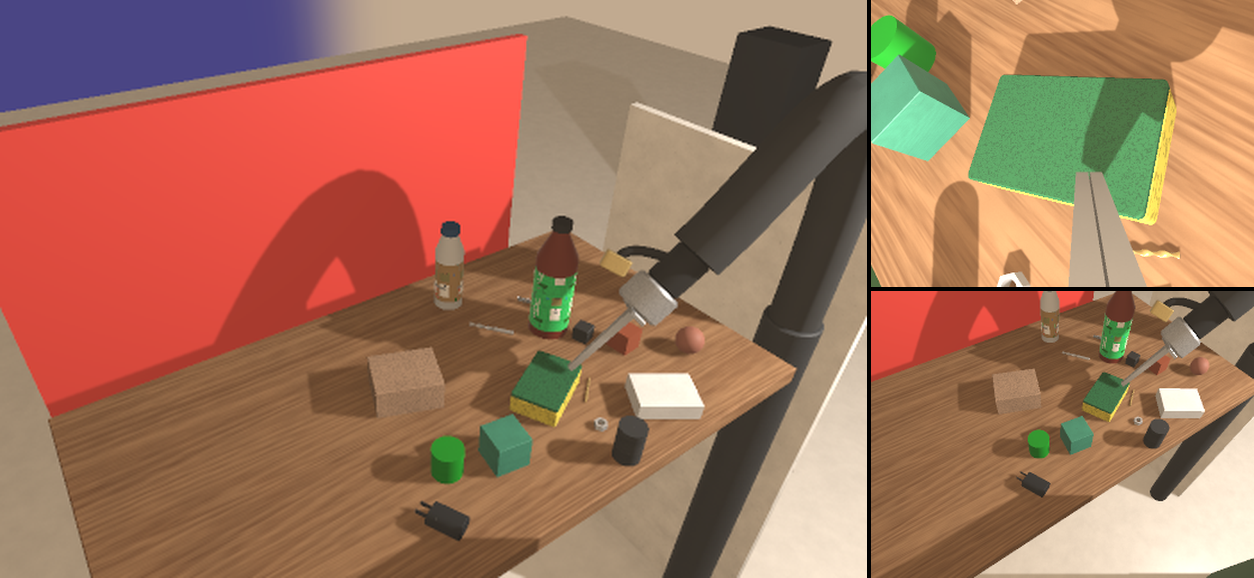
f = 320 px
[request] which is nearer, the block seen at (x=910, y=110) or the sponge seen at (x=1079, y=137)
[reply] sponge
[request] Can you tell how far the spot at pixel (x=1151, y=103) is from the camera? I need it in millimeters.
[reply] 152
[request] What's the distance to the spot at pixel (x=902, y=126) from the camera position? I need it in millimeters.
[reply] 219
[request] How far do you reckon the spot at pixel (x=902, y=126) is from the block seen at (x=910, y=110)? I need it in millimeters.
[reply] 13
